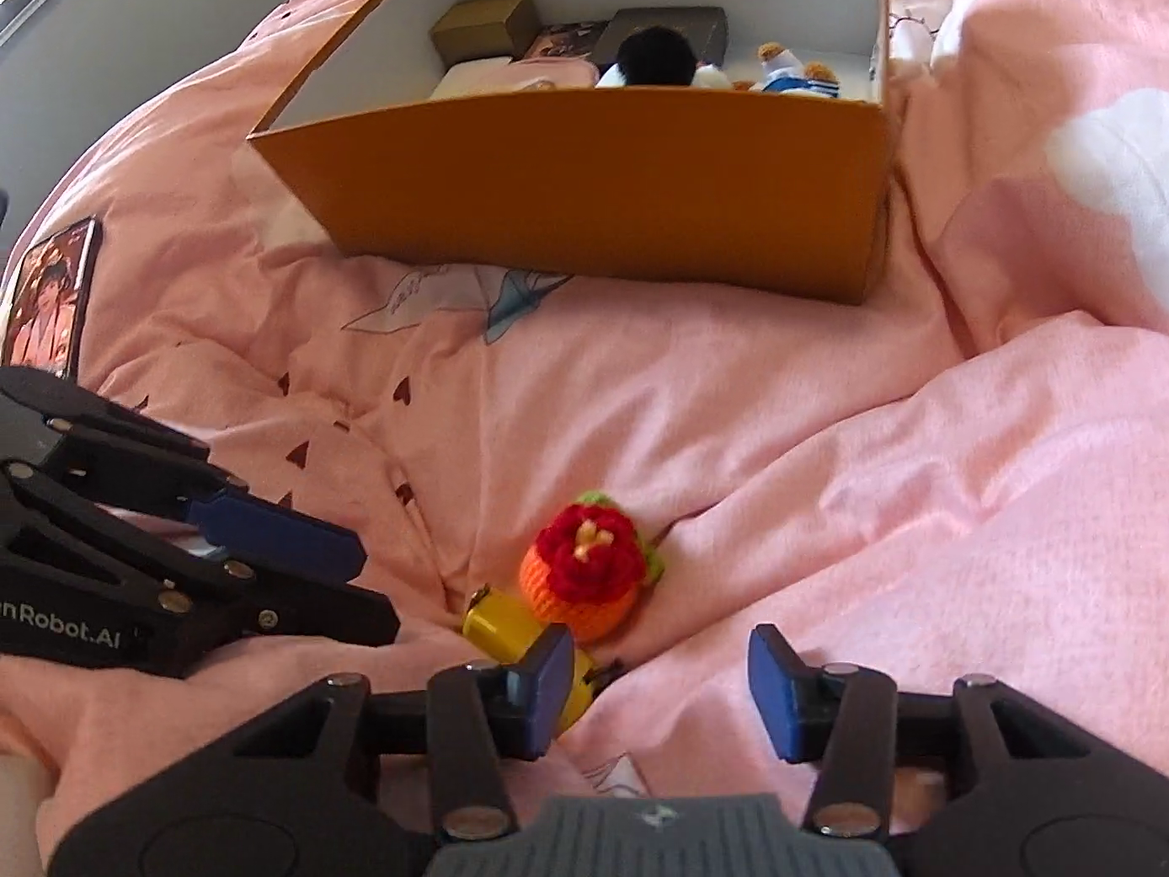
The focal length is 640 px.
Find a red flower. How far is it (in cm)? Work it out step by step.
Location: (587, 547)
Edges: (573, 505), (607, 601)
Size in the image = sqrt((607 - 573)^2 + (601 - 505)^2) = 102 px
True size ≈ 3.2 cm
Depth = focal length * true size / size in the image = 640 * 3.2 / 102 = 20.1 cm
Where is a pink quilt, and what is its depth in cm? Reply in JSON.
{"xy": [1064, 463], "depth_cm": 14.7}
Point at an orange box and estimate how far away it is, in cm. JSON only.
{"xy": [750, 189], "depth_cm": 21.7}
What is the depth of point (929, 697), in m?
0.089
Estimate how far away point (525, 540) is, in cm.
25.0
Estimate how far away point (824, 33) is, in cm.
31.4
